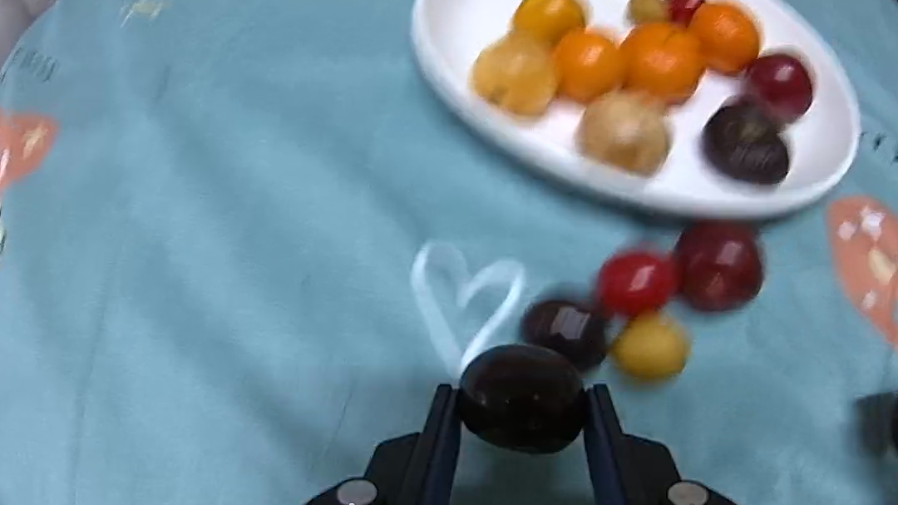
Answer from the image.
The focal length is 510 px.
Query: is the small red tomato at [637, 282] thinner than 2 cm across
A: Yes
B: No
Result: B: No
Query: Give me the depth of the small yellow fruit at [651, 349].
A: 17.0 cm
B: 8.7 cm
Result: A: 17.0 cm
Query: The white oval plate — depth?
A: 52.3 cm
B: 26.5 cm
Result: B: 26.5 cm
